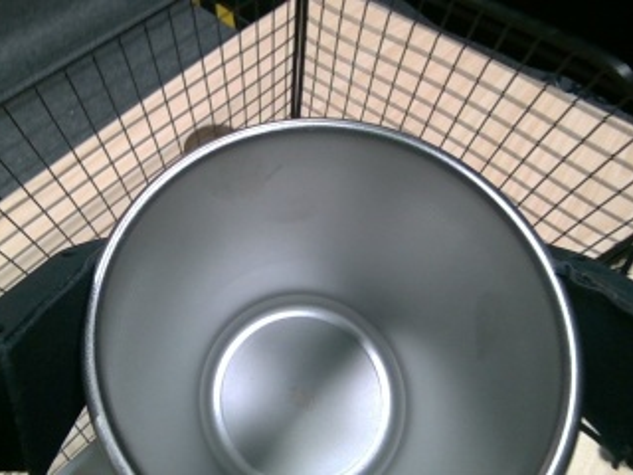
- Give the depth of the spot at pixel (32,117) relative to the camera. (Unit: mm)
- About 1146 millimeters
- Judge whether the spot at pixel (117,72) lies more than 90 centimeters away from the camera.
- Yes
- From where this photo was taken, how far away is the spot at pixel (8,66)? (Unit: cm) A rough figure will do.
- About 135 centimeters
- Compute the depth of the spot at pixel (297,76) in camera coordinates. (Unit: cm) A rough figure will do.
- About 29 centimeters
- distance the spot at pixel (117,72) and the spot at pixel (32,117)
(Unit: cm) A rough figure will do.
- About 30 centimeters
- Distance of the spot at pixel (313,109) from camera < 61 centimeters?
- Yes
